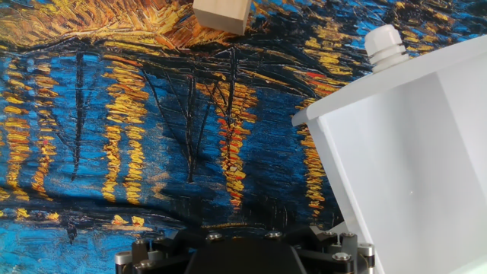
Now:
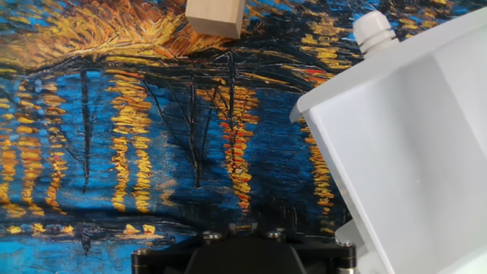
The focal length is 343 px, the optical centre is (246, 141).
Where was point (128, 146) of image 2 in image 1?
[122, 135]
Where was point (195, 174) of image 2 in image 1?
[188, 169]
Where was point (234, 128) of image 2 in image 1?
[231, 125]
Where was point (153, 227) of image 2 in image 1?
[142, 220]
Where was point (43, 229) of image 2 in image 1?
[27, 214]
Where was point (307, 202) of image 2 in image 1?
[298, 203]
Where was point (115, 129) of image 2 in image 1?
[109, 117]
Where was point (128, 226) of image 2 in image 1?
[116, 217]
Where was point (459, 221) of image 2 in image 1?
[446, 234]
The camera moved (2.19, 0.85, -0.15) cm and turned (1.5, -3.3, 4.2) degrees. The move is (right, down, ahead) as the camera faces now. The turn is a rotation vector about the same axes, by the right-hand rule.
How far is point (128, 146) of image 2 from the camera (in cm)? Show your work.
In image 1: (122, 135)
Lens distortion: small
Corrected for the turn = (122, 135) rotated by (-1.5, 3.3, -4.2) degrees = (144, 152)
Shift in x = 144 - 128 = 16 px
Pixels from centre = 144 - 246 = -102 px
Depth = (focal length * move right - pixels from centre * move ahead) / shift = (343 * 2.19 - (-102) * (-0.15)) / 16 = (751.17 - 15.3) / 16 = 735.87 / 16 = 46.0 cm
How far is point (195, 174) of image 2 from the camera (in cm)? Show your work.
In image 1: (188, 169)
Lens distortion: small
Corrected for the turn = (188, 169) rotated by (-1.5, 3.3, -4.2) degrees = (211, 181)
Shift in x = 211 - 195 = 16 px
Pixels from centre = 211 - 246 = -35 px
Depth = (focal length * move right - pixels from centre * move ahead) / shift = (343 * 2.19 - (-35) * (-0.15)) / 16 = (751.17 - 5.25) / 16 = 745.92 / 16 = 46.6 cm
